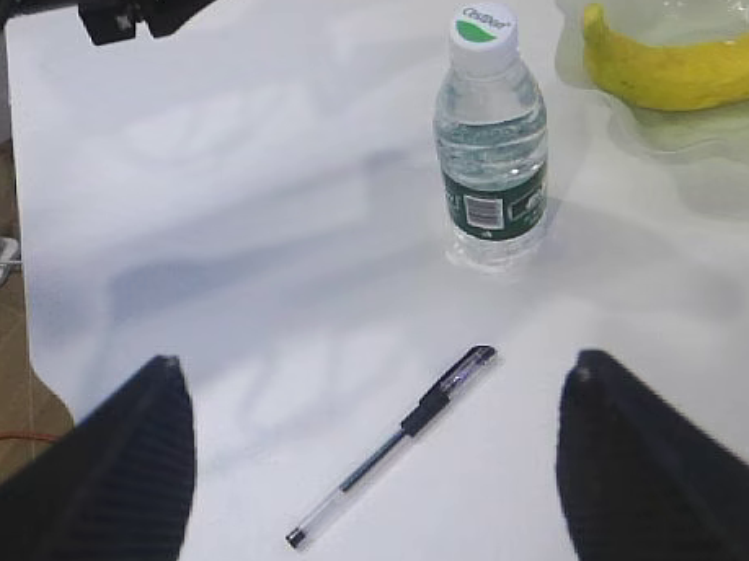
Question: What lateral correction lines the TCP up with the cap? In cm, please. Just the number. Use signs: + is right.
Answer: 6.0

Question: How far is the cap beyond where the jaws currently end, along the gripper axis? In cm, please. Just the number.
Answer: 27.8

